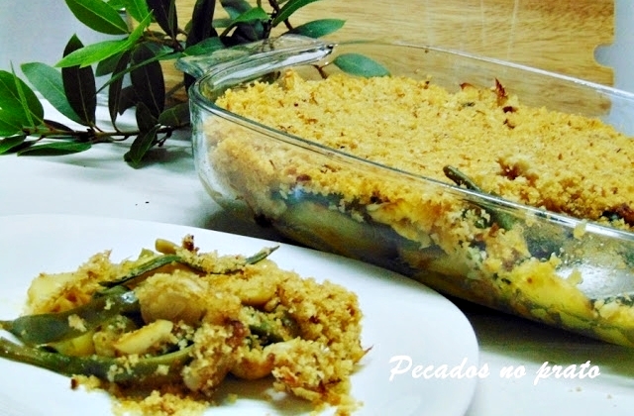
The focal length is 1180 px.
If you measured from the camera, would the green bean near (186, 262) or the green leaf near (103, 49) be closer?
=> Going with the green bean.
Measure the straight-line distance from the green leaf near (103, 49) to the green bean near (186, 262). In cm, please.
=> Best guess: 22.2 cm.
